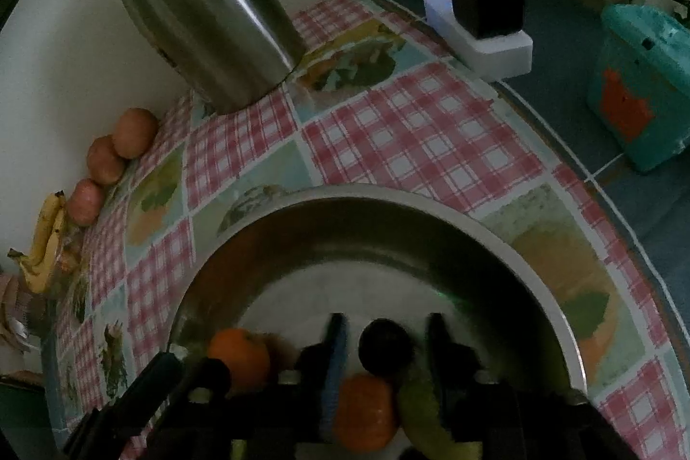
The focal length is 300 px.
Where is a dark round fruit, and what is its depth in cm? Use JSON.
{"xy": [385, 345], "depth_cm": 11.4}
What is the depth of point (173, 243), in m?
0.216
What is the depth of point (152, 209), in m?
0.243
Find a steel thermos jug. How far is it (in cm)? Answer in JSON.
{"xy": [203, 21], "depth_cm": 15.7}
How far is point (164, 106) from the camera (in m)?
0.316
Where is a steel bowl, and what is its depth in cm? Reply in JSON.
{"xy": [366, 209], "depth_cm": 14.2}
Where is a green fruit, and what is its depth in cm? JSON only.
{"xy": [424, 416], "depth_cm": 10.3}
